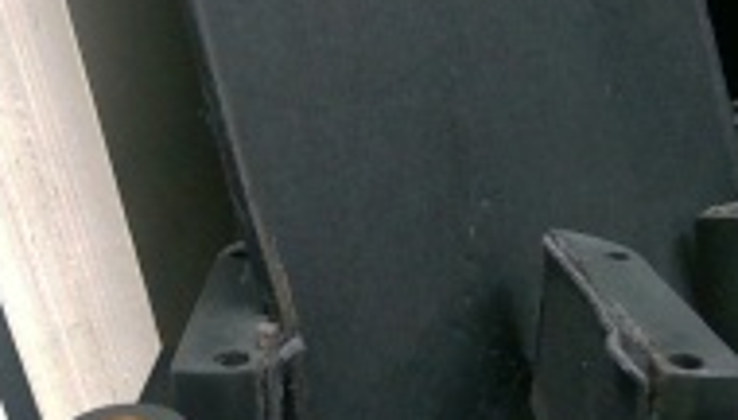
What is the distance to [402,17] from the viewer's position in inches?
3.97

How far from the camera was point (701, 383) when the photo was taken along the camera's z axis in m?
0.070

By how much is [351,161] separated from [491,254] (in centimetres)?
2.3

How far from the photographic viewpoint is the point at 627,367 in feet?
0.250

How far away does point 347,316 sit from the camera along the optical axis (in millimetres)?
92

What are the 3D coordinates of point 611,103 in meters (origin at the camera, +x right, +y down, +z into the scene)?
(0.036, -0.016, 0.129)

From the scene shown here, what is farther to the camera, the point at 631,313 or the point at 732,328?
the point at 732,328

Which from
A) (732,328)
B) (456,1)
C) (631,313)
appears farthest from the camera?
(732,328)

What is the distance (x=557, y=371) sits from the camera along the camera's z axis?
0.312 feet

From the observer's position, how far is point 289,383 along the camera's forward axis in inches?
3.22

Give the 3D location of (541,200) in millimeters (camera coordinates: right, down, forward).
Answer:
(23, -1, 113)

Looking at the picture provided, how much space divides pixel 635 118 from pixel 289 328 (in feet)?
0.240

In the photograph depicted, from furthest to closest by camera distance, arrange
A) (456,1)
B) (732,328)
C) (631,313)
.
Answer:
(732,328) > (456,1) > (631,313)

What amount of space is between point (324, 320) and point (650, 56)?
0.080 m

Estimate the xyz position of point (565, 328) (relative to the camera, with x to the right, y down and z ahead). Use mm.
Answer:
(22, 13, 93)

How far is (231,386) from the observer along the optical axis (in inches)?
2.94

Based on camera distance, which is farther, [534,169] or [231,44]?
[534,169]

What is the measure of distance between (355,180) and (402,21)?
0.021 metres

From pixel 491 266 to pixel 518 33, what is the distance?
33 mm

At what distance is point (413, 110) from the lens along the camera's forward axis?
0.328 feet

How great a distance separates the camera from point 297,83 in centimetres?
9.2

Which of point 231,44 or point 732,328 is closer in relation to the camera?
point 231,44
